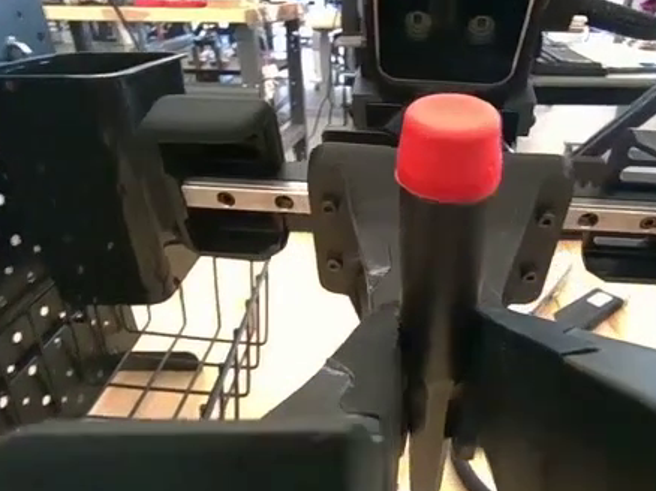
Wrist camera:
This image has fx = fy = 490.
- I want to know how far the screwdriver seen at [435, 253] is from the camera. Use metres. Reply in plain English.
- Seen from the camera, the screwdriver seen at [435, 253] lies at a depth of 0.079 m.
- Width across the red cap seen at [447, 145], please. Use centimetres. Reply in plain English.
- Edge to edge, the red cap seen at [447, 145] spans 1.6 cm.
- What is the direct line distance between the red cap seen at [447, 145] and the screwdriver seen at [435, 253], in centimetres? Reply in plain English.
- The 3D distance between the red cap seen at [447, 145] and the screwdriver seen at [435, 253] comes to 1.8 cm.
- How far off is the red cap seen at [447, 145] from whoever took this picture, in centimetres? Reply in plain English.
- Along the camera's viewing axis, the red cap seen at [447, 145] is 6.9 cm out.
